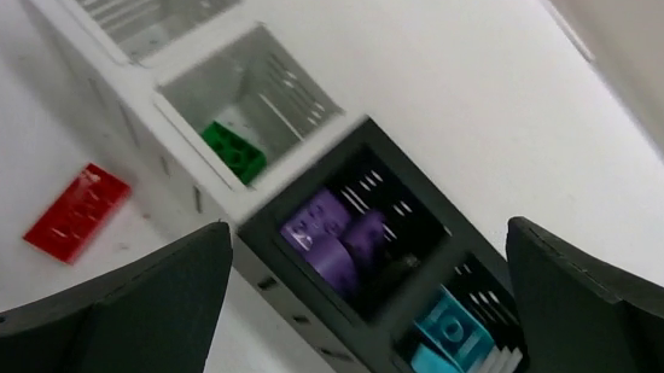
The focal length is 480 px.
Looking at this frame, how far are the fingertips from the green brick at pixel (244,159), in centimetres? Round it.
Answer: Approximately 20cm
